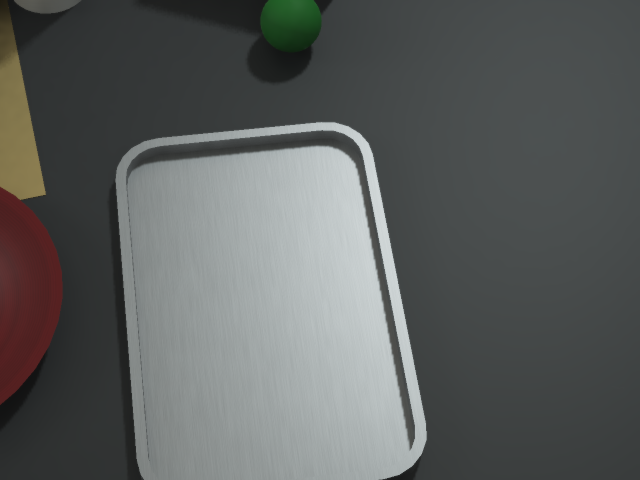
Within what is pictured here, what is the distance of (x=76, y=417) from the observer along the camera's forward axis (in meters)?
0.811

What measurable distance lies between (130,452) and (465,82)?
0.352 m

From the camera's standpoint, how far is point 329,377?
826 millimetres

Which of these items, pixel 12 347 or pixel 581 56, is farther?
pixel 581 56

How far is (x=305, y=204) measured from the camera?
0.891 metres

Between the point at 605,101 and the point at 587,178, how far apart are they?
0.223 ft

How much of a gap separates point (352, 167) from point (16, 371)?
25.8 cm

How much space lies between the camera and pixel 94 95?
0.937m

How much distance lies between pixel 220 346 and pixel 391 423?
0.378ft

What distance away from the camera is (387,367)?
0.830 m

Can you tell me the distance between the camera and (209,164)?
90.6 cm

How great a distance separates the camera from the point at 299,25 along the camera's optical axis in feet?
3.049

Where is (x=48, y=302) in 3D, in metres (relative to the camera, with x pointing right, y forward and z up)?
(-0.166, 0.832, -0.038)

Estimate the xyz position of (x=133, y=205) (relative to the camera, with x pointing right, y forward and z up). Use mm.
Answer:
(-122, 887, 22)

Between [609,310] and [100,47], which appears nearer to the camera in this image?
[609,310]

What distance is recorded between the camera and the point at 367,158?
2.953 feet

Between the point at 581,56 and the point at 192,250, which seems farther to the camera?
the point at 581,56

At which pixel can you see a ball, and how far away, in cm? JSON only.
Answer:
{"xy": [291, 24], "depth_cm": 92.8}
